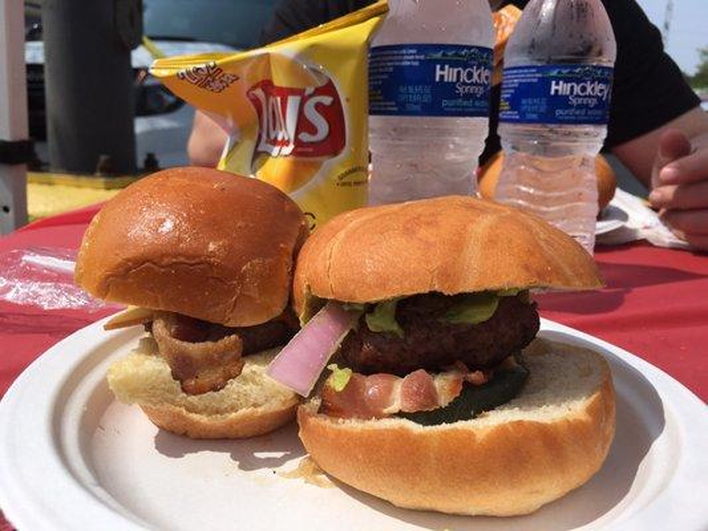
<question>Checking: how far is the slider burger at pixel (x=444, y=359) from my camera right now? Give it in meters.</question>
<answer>0.340</answer>
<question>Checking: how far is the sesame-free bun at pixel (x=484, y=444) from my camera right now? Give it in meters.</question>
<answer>0.305</answer>
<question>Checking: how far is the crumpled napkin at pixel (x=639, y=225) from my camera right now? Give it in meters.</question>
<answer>0.619</answer>
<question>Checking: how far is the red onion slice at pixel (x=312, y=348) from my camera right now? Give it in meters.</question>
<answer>0.344</answer>
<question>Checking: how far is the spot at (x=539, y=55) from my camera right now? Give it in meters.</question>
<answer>0.567</answer>
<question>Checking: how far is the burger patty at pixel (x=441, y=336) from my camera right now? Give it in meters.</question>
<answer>0.336</answer>
